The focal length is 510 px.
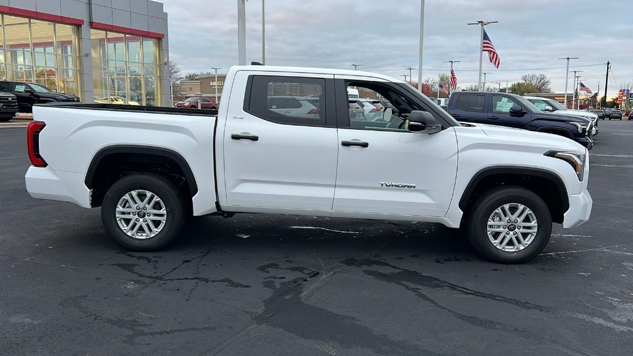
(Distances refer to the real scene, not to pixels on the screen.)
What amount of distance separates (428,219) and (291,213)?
1417mm

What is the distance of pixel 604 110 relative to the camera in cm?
7406

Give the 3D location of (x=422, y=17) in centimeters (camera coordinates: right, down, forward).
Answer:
(583, -883, 2788)

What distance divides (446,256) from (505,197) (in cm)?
90

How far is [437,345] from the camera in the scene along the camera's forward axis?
3486 millimetres

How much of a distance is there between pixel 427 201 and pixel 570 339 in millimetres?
1927

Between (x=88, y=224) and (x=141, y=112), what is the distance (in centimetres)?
206

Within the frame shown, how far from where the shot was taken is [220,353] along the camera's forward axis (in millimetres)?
3311

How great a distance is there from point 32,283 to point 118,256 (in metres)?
0.94

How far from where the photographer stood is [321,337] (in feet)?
11.7

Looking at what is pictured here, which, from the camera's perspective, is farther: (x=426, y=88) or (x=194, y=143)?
(x=426, y=88)

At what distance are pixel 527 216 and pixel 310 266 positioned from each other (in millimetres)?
2308

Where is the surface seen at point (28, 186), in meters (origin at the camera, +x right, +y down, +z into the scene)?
(-3.06, 0.10, 5.39)

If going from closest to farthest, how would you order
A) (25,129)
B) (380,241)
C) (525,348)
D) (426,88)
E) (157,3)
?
(525,348)
(380,241)
(25,129)
(157,3)
(426,88)

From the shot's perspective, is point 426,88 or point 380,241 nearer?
point 380,241

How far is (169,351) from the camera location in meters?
3.33

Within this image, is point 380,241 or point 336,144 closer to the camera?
point 336,144

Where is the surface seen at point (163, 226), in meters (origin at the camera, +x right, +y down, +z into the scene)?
(-1.62, 0.51, 5.37)

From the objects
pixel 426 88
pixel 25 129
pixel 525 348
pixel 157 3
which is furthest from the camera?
pixel 426 88

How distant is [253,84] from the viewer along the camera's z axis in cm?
532

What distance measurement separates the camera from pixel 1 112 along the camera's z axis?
79.7 ft

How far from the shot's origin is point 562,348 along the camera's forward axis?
347 centimetres

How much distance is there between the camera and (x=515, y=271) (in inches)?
200
